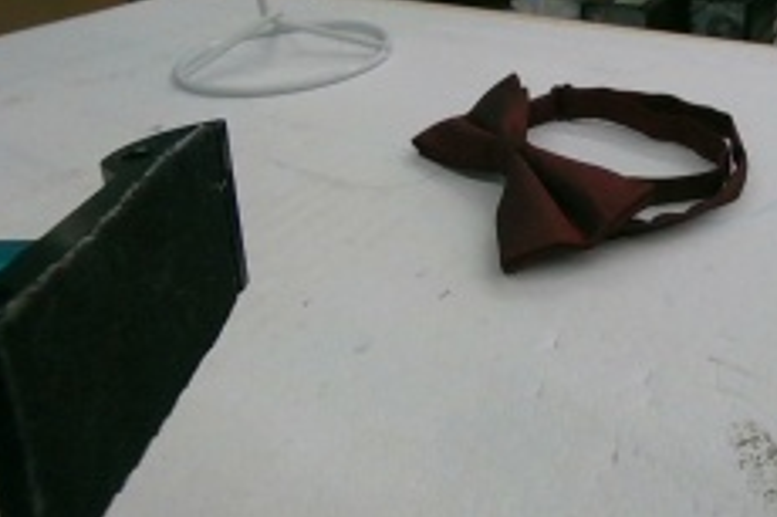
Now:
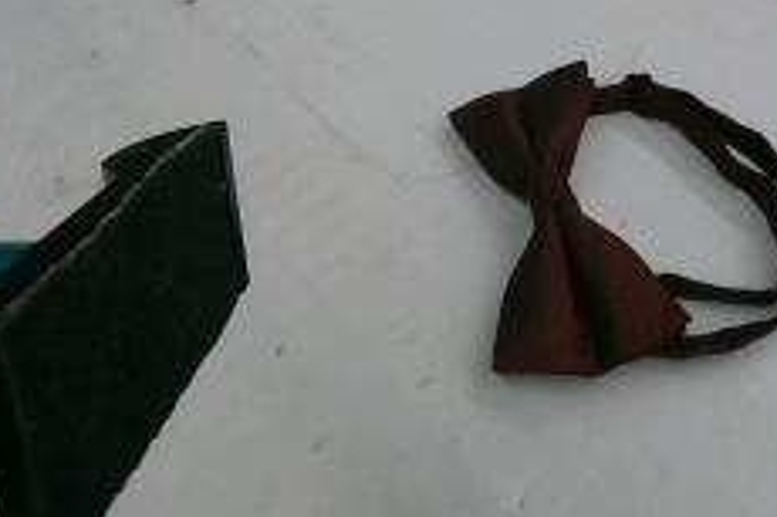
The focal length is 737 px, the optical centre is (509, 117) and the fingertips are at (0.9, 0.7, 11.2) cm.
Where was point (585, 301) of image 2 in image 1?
[565, 203]
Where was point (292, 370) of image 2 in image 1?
[320, 312]
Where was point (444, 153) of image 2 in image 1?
[414, 169]
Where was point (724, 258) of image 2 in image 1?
[671, 169]
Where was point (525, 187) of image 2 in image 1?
[491, 159]
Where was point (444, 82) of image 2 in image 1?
[401, 132]
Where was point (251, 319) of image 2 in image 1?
[273, 288]
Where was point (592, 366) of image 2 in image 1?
[585, 239]
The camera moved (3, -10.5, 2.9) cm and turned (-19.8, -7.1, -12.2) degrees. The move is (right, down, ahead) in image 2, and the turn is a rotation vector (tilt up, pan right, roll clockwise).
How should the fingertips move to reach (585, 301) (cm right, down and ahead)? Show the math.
Same point in image 1: (565, 203)
Lens distortion: small
With the camera's turn undone = (565, 203) rotated by (19.8, 7.1, 12.2) degrees = (668, -34)
Parallax in y = -34 - 301 = -335 px
Pixels from centre = -34 - 117 = -151 px
Depth = (focal length × move down - pixels from centre × move ahead) / parallax = (737 × (-10.5) - (-151) × 2.9) / (-335) = (-7738.5 - (-437.9)) / (-335) = -7300.6 / (-335) = 21.8 cm
Right of the camera = (x - centre x) × depth / focal length = (585 - 509) × 21.8 / 737 = 2.2 cm
Down from the camera = (y - centre y) × depth / focal length = (301 - 117) × 21.8 / 737 = 5.4 cm
From the fingertips = (right, down, depth) - fingertips = (2.2, 5.4, 21.8) - (0.9, 0.7, 11.2) = (1.3, 4.7, 10.6) cm
Between the fingers? no
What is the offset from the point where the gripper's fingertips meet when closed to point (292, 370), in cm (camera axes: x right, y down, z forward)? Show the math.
Same point in image 1: (320, 312)
Lens distortion: small
With the camera's turn undone = (320, 312) rotated by (19.8, 7.1, 12.2) degrees = (410, 20)
Parallax in y = 20 - 370 = -350 px
Pixels from centre = 20 - 117 = -97 px
Depth = (focal length × move down - pixels from centre × move ahead) / parallax = (737 × (-10.5) - (-97) × 2.9) / (-350) = (-7738.5 - (-281.3)) / (-350) = -7457.2 / (-350) = 21.3 cm
Right of the camera = (x - centre x) × depth / focal length = (292 - 509) × 21.3 / 737 = -6.3 cm
Down from the camera = (y - centre y) × depth / focal length = (370 - 117) × 21.3 / 737 = 7.3 cm
From the fingertips = (right, down, depth) - fingertips = (-6.3, 7.3, 21.3) - (0.9, 0.7, 11.2) = (-7.2, 6.6, 10.1) cm
Between the fingers? no
